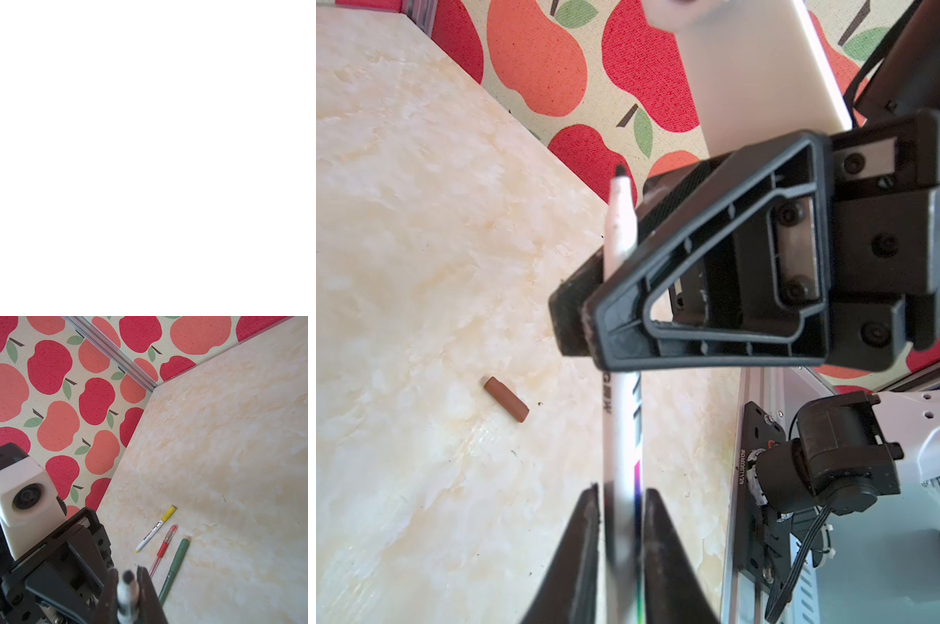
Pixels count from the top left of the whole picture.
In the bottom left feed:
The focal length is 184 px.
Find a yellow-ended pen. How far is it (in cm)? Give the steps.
Position in the image: (156, 528)
Edge pixels: (136, 552), (175, 506)
Size in the image = √((175 - 136)² + (552 - 506)²) = 60 px
Physical size ≈ 14.0 cm
Depth = focal length · physical size / size in the image = 184 · 14.0 / 60 = 42.9 cm
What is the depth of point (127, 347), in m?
0.722
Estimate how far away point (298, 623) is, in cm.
18.7
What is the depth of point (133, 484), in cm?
59.5
